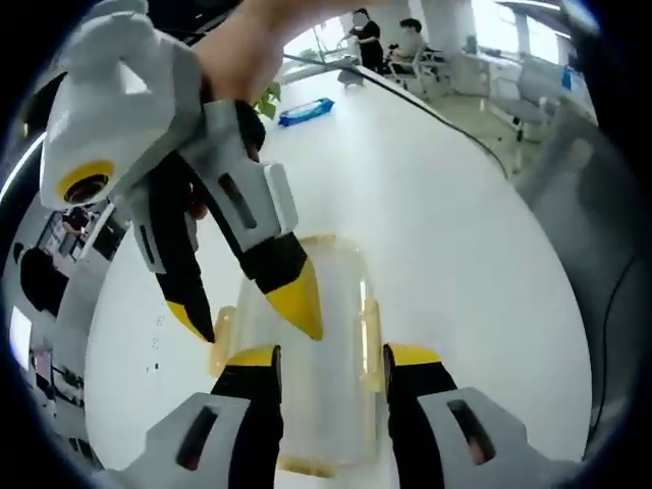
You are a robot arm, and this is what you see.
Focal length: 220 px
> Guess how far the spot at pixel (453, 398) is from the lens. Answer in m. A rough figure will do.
around 0.05 meters
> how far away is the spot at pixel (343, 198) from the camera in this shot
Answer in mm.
around 312 millimeters
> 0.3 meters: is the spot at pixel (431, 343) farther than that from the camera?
no
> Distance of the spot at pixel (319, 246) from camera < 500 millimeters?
yes
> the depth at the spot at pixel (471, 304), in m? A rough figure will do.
around 0.18 meters
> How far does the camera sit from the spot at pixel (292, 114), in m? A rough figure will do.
around 0.57 meters
